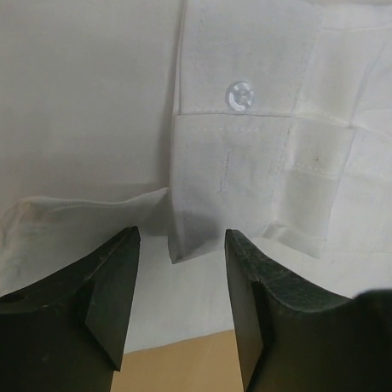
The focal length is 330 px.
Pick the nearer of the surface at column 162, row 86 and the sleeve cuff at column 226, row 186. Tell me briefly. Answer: The surface at column 162, row 86, by the look of it.
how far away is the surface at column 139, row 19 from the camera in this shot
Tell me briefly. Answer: It's 11.1 cm away.
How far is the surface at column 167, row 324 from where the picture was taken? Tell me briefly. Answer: I'd estimate 17.4 cm.
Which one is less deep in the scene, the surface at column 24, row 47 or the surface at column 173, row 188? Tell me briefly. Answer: Pretty sure it's the surface at column 24, row 47.
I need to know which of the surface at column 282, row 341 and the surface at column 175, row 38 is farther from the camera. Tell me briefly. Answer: Probably the surface at column 175, row 38.
